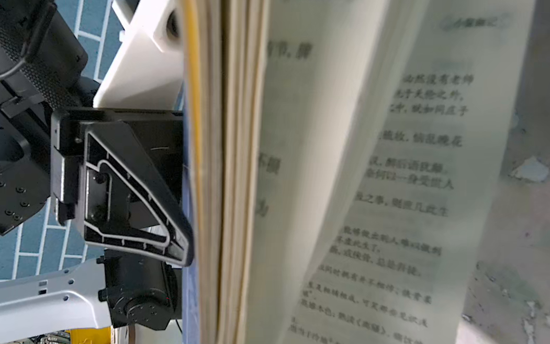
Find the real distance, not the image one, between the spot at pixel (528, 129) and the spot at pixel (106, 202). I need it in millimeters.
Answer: 238 millimeters or so.
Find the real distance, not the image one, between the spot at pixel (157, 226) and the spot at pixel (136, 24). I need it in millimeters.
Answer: 91 millimeters or so.
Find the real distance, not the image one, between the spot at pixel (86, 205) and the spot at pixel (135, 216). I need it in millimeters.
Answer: 23 millimeters or so.
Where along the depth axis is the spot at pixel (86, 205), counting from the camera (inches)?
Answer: It's about 6.0 inches away.
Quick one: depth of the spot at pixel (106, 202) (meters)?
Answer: Estimated at 0.158 meters.
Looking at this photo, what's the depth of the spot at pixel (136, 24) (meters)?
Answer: I'd say 0.161 meters.
